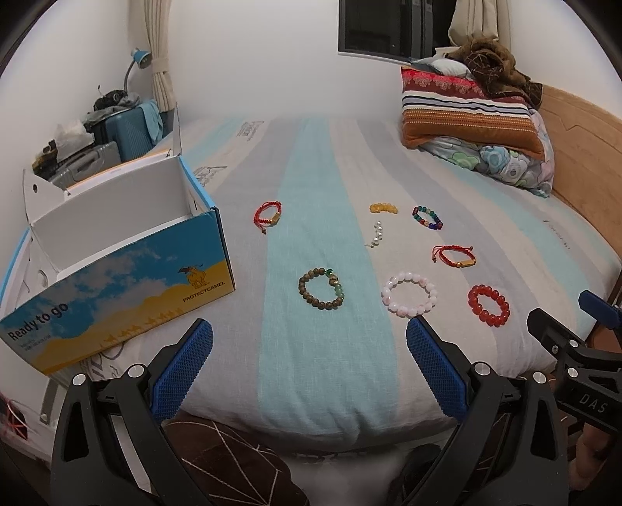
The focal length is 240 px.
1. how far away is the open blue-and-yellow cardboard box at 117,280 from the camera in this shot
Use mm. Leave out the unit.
169
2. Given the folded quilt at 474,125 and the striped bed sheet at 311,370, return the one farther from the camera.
folded quilt
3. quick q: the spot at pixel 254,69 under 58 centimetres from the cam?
No
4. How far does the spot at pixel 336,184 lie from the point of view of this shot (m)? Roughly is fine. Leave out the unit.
0.53
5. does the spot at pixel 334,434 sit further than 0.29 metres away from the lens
No
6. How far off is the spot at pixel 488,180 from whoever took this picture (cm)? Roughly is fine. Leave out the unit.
71
